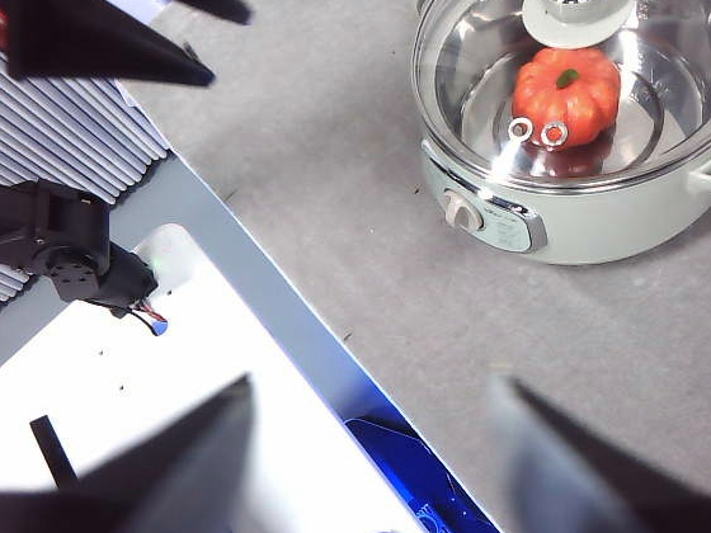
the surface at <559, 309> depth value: 47 cm
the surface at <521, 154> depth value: 48 cm
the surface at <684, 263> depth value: 45 cm
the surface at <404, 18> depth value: 65 cm
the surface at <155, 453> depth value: 9 cm
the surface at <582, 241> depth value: 41 cm
